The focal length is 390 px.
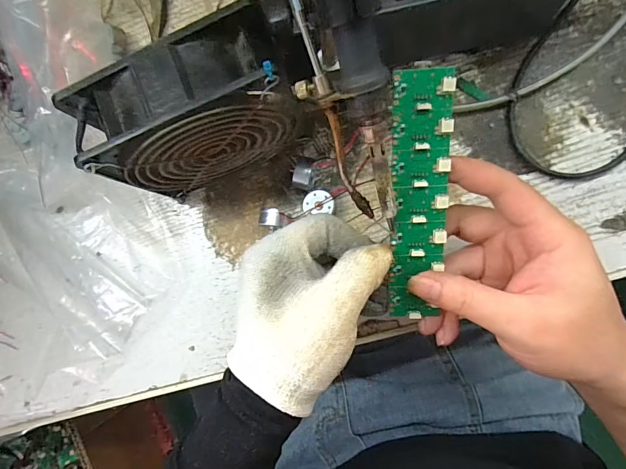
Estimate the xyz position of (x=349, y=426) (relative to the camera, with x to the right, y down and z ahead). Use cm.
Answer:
(3.6, 19.2, 37.9)

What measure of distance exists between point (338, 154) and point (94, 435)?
0.53 m

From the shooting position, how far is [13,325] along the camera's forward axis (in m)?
0.32

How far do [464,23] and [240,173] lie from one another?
197mm

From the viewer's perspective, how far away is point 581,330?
0.20 meters

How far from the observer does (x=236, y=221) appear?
313 mm

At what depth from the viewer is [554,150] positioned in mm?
294

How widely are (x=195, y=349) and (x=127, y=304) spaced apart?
0.211ft

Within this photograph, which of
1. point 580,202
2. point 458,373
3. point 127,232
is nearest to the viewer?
point 580,202

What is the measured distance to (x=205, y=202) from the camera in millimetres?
318

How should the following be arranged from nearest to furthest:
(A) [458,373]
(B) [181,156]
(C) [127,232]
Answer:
1. (B) [181,156]
2. (C) [127,232]
3. (A) [458,373]

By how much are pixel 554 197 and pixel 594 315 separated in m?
0.12

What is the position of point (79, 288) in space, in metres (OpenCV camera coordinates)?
(-0.197, 0.046, 0.317)

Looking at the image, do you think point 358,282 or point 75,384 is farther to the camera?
point 75,384

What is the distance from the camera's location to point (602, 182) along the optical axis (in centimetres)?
28.8

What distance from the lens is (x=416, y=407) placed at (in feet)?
1.23

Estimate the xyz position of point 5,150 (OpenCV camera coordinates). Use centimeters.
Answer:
(-26.5, -7.2, 33.0)

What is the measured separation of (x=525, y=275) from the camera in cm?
21.8

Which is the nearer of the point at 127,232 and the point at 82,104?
the point at 82,104

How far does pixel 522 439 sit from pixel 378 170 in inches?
13.30

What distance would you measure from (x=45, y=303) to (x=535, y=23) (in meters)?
0.43

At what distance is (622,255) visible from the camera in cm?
28.3

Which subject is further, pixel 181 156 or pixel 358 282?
pixel 181 156
